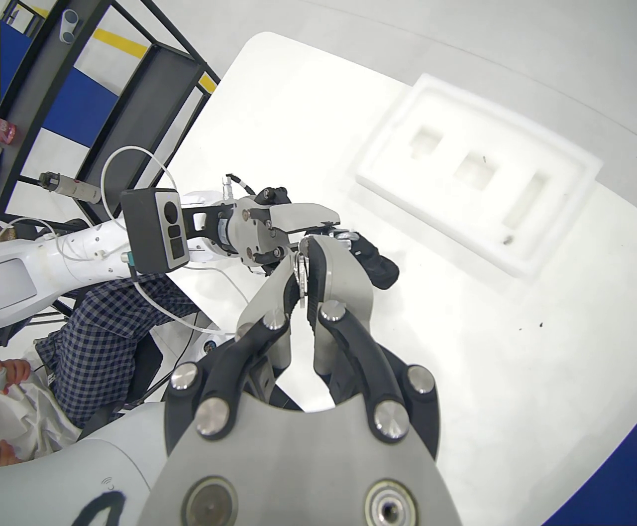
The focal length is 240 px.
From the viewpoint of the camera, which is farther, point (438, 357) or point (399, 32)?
point (399, 32)

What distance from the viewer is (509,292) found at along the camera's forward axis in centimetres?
35.6

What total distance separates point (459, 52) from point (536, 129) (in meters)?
1.025

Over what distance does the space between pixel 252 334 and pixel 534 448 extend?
520 millimetres

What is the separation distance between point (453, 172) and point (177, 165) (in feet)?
1.941

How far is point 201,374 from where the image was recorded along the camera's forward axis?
7.0 cm

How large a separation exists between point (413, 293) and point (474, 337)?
11.5 centimetres

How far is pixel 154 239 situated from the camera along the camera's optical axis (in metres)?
0.187

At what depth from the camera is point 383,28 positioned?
1.097m

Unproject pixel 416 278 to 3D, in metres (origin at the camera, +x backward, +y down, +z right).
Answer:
(-0.399, 0.042, 0.181)

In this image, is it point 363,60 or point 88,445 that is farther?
point 363,60

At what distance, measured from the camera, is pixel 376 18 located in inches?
43.85

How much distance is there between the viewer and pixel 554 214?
0.318 m

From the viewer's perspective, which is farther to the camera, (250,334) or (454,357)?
(454,357)

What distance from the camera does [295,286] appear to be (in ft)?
0.365

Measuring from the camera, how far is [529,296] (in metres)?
0.346

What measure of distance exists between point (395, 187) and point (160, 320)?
0.800 m

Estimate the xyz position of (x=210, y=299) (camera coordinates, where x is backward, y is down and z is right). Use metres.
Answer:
(-0.513, 0.098, -0.216)

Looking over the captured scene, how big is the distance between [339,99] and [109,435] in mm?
676

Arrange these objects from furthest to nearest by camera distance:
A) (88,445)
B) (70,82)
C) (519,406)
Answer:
1. (70,82)
2. (519,406)
3. (88,445)

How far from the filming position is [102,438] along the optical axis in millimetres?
306

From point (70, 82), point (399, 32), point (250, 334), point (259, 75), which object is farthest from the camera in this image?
point (70, 82)

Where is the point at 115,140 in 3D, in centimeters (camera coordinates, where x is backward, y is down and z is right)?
(-96.3, -47.8, -82.2)
